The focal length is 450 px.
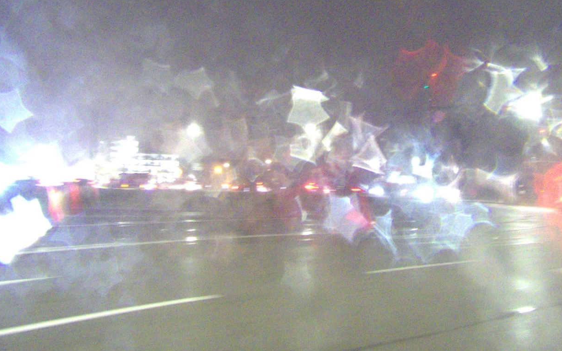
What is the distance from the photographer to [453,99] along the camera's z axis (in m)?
26.8

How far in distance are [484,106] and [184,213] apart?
19.1 m

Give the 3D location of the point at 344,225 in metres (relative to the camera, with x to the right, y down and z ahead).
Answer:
(1.81, 1.40, 13.26)

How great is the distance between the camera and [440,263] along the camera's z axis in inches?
323

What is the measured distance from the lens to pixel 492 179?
67726mm

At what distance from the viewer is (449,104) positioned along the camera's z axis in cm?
2686

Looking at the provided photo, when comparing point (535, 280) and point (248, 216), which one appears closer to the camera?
point (535, 280)

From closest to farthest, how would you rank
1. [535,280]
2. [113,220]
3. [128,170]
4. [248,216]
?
1. [535,280]
2. [113,220]
3. [248,216]
4. [128,170]

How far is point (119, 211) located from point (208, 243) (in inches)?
253

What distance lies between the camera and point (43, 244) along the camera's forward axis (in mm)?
8260

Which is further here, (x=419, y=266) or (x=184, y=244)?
(x=184, y=244)

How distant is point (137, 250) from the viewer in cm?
813

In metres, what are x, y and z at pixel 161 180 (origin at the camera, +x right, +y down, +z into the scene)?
(-18.10, 0.71, 67.59)

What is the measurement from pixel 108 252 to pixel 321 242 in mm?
4399

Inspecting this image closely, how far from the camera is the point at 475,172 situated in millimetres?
59464

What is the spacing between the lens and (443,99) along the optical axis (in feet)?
88.5

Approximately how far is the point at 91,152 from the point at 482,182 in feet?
157

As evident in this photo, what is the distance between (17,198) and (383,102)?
20.3m

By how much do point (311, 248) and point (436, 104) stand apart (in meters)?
20.7

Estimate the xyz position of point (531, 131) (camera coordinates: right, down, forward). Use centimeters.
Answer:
(1365, -228, 2552)

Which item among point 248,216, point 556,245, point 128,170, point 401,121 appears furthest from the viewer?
point 128,170

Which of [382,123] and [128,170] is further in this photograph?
[128,170]

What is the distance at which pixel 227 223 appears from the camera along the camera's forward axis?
12774 millimetres
